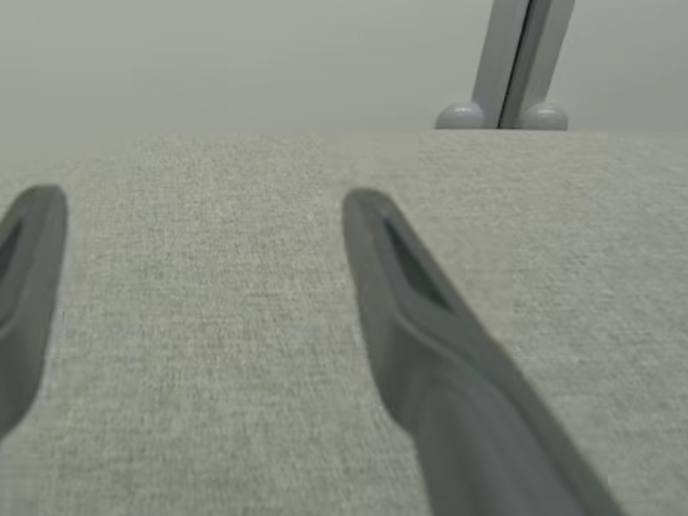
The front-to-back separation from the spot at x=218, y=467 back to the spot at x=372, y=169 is 12 centimeters.
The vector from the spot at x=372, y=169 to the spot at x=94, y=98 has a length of 38 centimeters.
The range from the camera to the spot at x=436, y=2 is 57 centimeters.
